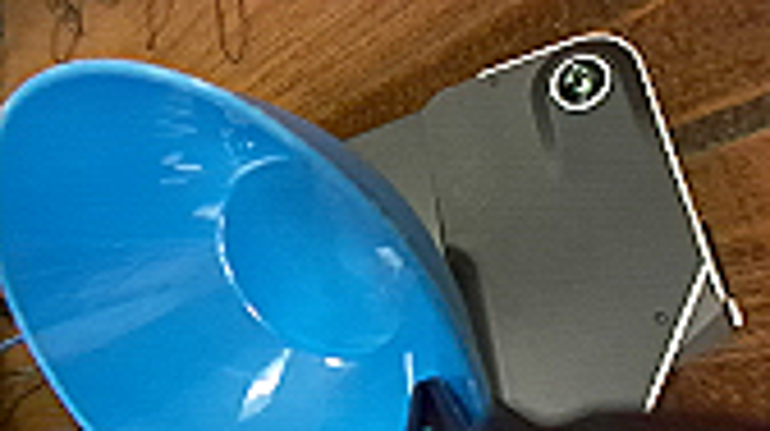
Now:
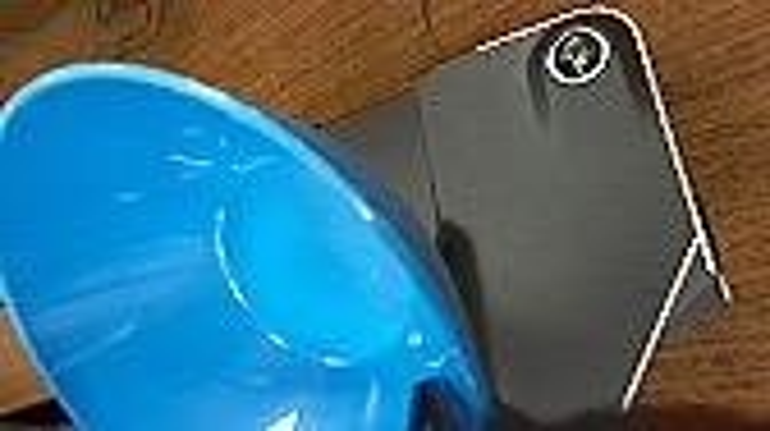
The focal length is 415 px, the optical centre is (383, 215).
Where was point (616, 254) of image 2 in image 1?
[623, 279]
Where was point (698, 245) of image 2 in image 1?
[707, 272]
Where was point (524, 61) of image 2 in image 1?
[528, 88]
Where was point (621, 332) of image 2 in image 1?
[629, 358]
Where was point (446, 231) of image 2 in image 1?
[452, 254]
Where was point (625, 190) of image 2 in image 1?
[631, 215]
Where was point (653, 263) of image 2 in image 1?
[660, 289]
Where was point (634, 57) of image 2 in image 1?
[639, 86]
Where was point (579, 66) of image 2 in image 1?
[583, 94]
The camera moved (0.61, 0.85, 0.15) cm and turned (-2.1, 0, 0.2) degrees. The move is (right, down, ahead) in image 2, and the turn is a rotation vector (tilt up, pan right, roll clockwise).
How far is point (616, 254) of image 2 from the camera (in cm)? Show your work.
Match in image 1: (623, 279)
Lens distortion: small
Without the rotation = (623, 279) rotated by (2.1, 0, -0.2) degrees = (622, 263)
Parallax in y = 263 - 254 = 9 px, too small to triangulate
Depth by eye: about 37.8 cm
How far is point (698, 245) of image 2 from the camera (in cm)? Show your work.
Match in image 1: (707, 272)
Lens distortion: small
Without the rotation = (707, 272) rotated by (2.1, 0, -0.2) degrees = (706, 255)
Parallax in y = 255 - 245 = 10 px
Pixels from centre = 255 - 215 = 40 px
Depth = (focal length * move down - pixels from centre * move ahead) / parallax = (415 * 0.85 - 40 * 0.15) / 10 = (352.75 - 6) / 10 = 346.75 / 10 = 34.7 cm
